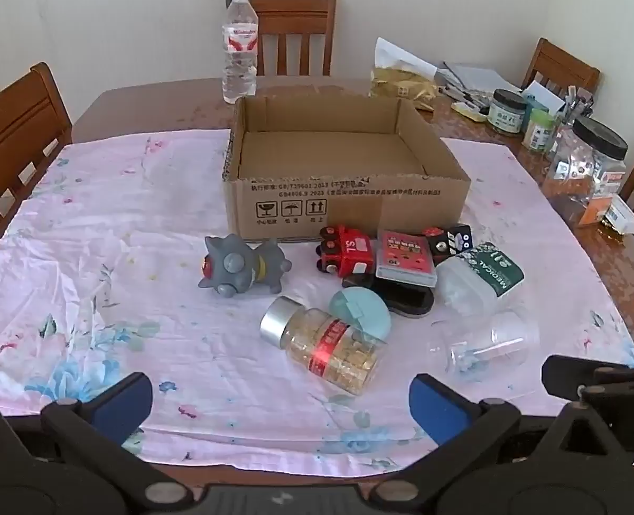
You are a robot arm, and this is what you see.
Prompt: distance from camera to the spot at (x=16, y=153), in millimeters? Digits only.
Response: 515

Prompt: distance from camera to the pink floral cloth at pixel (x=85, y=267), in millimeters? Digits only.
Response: 351

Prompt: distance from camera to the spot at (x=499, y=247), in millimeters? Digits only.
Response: 432

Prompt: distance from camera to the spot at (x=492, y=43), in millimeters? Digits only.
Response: 1373

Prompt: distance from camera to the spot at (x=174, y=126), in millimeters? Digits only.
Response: 602

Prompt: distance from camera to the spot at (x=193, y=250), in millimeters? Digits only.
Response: 386

